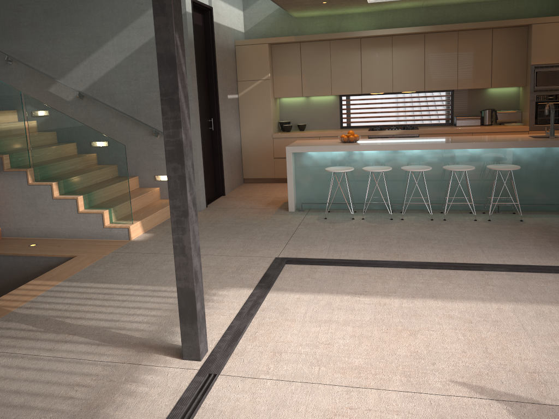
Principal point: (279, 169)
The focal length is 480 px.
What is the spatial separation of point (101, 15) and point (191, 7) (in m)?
1.29

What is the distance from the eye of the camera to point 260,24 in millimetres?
8975

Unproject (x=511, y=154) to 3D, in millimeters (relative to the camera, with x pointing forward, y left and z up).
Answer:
(6043, -2903, 180)

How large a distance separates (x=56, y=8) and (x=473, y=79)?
21.4 feet

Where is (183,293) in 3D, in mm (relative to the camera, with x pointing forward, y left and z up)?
(2945, 585, -762)

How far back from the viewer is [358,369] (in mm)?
2863

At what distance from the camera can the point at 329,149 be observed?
638 cm

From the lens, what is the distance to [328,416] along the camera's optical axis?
2464mm

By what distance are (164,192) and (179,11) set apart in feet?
15.0

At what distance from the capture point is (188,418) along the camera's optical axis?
8.16ft

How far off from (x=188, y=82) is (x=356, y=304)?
4136 millimetres

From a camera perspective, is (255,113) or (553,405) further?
(255,113)

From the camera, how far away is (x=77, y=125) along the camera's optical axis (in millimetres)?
5657

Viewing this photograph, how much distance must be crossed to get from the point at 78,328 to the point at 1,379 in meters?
0.65

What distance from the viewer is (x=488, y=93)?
8.29 m

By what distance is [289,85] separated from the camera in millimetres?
8642

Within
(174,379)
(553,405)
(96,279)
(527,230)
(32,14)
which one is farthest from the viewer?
(32,14)

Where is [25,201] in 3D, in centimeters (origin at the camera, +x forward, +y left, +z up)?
(590, 311, -40)

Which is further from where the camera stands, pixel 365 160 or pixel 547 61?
pixel 547 61

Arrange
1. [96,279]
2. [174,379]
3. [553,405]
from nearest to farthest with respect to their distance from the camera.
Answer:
[553,405] → [174,379] → [96,279]

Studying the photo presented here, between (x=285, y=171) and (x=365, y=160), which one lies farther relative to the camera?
(x=285, y=171)

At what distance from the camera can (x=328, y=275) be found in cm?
433

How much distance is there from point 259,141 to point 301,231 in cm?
331
